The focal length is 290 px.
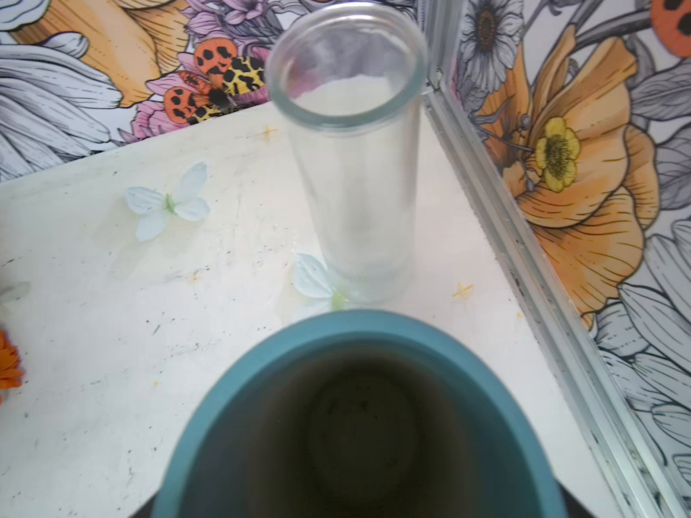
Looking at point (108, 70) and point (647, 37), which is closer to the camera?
point (647, 37)

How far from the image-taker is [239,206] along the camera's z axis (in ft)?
1.16

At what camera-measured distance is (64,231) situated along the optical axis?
0.37 metres

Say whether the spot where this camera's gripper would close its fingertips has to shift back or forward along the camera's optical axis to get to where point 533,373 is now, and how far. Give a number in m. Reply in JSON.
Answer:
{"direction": "forward", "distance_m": 0.149}

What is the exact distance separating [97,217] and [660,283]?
57.3 cm

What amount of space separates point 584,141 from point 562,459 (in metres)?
0.25

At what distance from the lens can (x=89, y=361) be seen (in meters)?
0.30

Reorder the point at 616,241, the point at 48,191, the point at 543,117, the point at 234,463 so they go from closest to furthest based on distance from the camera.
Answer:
the point at 234,463 → the point at 616,241 → the point at 543,117 → the point at 48,191

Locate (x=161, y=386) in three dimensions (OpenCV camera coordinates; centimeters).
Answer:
(-17.5, 11.4, 28.2)

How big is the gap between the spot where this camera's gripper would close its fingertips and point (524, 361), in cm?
22.2

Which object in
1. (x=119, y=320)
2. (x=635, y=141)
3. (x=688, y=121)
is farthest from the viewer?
(x=119, y=320)

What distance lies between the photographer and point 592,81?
0.23 m

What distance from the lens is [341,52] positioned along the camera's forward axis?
0.456 feet

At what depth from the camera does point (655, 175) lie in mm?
197

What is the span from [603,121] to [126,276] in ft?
1.57

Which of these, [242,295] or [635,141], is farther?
[242,295]

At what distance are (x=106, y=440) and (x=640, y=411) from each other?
49.5cm

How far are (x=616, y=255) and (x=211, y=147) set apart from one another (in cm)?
45.8

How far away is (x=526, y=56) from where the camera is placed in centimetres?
28.8

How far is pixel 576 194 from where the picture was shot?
0.27 meters

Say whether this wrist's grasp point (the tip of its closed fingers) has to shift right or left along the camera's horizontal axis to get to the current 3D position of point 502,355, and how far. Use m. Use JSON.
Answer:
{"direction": "right", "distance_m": 0.138}

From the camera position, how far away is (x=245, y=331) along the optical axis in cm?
29.2

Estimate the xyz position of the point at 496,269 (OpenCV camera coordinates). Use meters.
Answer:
(0.152, 0.010, 0.282)

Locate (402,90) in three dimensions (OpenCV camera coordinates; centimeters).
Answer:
(2.2, -6.0, 11.3)

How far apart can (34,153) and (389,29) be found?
527mm

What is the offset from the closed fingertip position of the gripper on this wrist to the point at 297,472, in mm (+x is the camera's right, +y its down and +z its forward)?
(-25, 33, 34)
